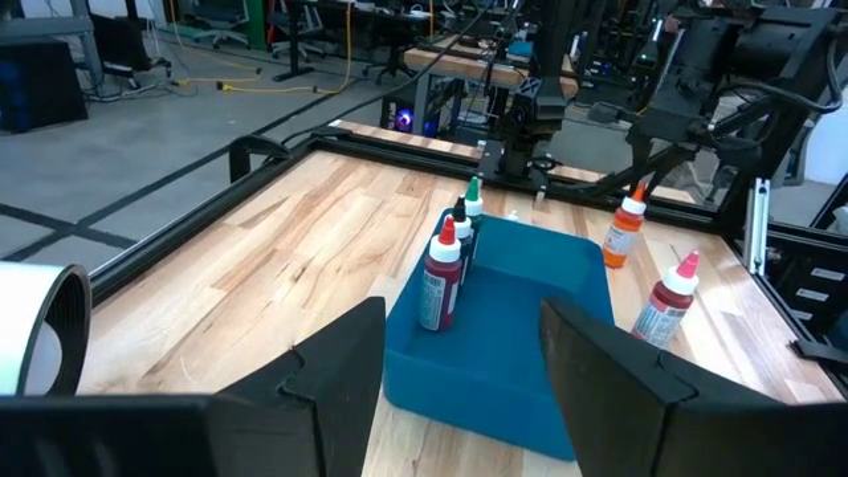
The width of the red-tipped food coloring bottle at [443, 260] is 3.4 cm.
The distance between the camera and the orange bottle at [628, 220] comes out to 54.9 cm.
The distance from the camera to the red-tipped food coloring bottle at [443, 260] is 38.7 cm.
